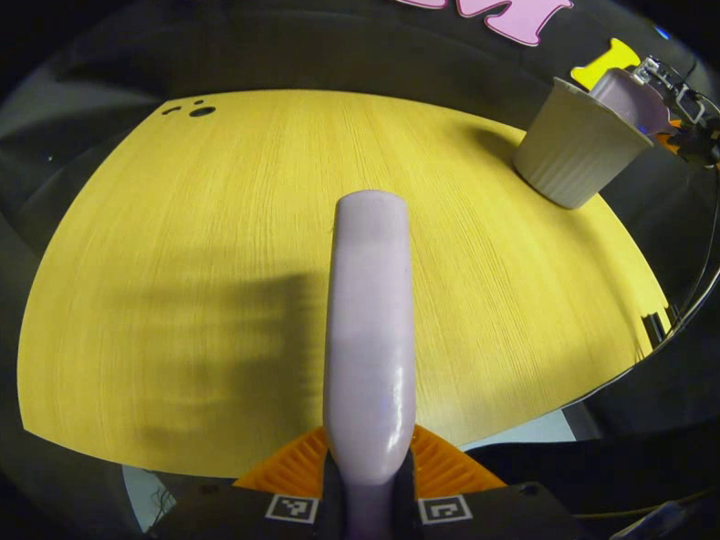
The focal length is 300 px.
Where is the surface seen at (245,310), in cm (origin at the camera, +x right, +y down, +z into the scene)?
(-9.7, 3.7, 22.9)

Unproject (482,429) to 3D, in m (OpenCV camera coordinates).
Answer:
(0.105, 0.153, 0.199)

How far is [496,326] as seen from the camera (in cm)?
26.6

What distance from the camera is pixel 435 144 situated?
0.465 metres

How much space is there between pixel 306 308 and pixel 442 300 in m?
0.128

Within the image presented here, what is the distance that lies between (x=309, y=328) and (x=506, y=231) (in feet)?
0.961

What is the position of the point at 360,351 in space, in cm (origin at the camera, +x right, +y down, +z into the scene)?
(0.0, 3.5, 10.5)

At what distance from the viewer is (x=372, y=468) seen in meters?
0.083

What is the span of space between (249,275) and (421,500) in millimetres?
235

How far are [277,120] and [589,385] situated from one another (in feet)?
2.088

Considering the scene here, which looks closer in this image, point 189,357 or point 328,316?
point 328,316

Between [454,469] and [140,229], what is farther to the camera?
[140,229]

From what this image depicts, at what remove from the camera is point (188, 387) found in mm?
181

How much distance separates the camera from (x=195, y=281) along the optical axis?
0.775ft

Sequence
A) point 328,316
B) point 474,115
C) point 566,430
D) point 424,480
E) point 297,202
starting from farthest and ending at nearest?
point 566,430
point 474,115
point 297,202
point 328,316
point 424,480

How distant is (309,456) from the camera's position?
0.094m

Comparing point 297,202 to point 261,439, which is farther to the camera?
point 297,202

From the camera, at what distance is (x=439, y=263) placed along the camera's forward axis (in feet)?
0.980

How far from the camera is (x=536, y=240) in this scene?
14.28 inches

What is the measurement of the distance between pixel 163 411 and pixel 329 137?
1.483ft

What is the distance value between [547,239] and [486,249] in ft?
0.458

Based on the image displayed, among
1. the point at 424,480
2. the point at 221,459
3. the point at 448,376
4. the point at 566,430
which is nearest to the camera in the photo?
the point at 424,480

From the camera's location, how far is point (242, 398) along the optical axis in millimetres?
186
